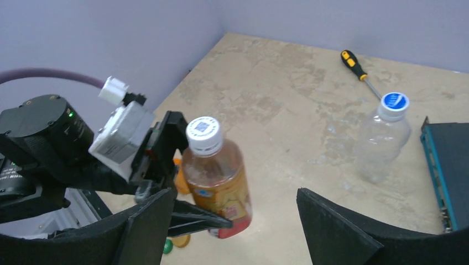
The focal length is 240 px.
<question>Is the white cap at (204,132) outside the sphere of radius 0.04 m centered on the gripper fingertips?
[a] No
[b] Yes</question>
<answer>b</answer>
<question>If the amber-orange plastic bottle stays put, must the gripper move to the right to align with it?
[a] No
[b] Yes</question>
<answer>a</answer>
